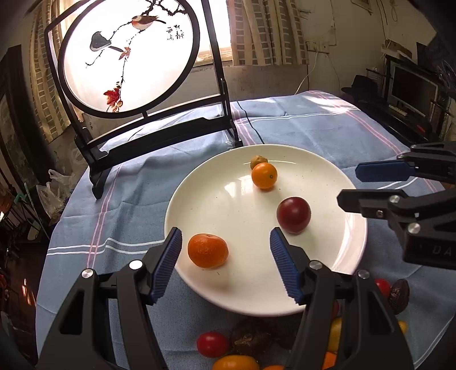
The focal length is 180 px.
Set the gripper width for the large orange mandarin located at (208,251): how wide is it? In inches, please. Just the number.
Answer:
1.6
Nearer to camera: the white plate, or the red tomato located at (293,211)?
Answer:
red tomato
